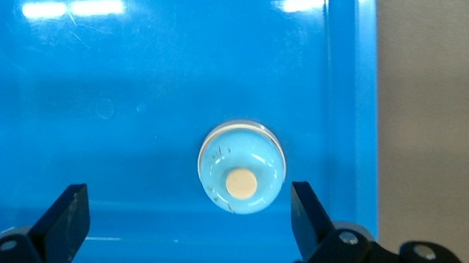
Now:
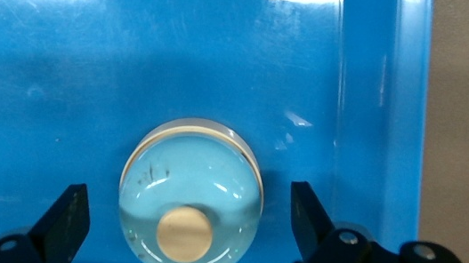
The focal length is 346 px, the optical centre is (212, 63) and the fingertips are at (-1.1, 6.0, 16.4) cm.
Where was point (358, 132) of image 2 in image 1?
[340, 124]
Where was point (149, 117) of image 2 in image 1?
[212, 120]
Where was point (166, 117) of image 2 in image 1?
[223, 120]
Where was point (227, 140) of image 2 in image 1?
[261, 132]
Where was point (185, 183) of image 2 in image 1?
[240, 156]
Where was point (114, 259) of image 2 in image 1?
[193, 210]
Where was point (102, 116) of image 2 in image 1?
[183, 121]
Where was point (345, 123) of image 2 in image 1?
[333, 119]
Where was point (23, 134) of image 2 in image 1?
[136, 134]
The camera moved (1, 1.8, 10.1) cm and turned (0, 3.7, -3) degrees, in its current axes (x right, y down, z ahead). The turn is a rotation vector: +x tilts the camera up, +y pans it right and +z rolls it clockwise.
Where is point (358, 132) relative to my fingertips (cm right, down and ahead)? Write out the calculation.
Same point in image 1: (340, 124)
Lens distortion: small
Corrected for the turn = (340, 124) rotated by (0, -3.7, 3) degrees = (312, 129)
Disparity in x = 312 - 358 = -46 px
Pixels from centre = 312 - 212 = 100 px
Depth = (focal length · move right - pixels from centre · move ahead) / disparity = (346 · 1 - 100 · 10.1) / (-46) = (346 - 1010) / (-46) = -664 / (-46) = 14.4 cm
Right of the camera = (x - centre x) · depth / focal length = (358 - 212) · 14.4 / 346 = 6.1 cm
Down from the camera = (y - centre y) · depth / focal length = (132 - 63) · 14.4 / 346 = 2.9 cm
From the fingertips = (right, down, depth) - fingertips = (6.1, 2.9, 14.4) - (-1.1, 6.0, 16.4) = (7.2, -3.1, -2.0) cm
Is that point where the fingertips would close? no
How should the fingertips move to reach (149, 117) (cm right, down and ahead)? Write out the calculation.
Same point in image 1: (212, 120)
Lens distortion: small
Corrected for the turn = (212, 120) rotated by (0, -3.7, 3) degrees = (187, 119)
Disparity in x = 187 - 149 = 38 px
Pixels from centre = 187 - 212 = -25 px
Depth = (focal length · move right - pixels from centre · move ahead) / disparity = (346 · 1 - (-25) · 10.1) / 38 = (346 - (-252.5)) / 38 = 598.5 / 38 = 15.8 cm
Right of the camera = (x - centre x) · depth / focal length = (149 - 212) · 15.8 / 346 = -2.9 cm
Down from the camera = (y - centre y) · depth / focal length = (117 - 63) · 15.8 / 346 = 2.5 cm
From the fingertips = (right, down, depth) - fingertips = (-2.9, 2.5, 15.8) - (-1.1, 6.0, 16.4) = (-1.8, -3.5, -0.6) cm
Is that point where the fingertips would close? no
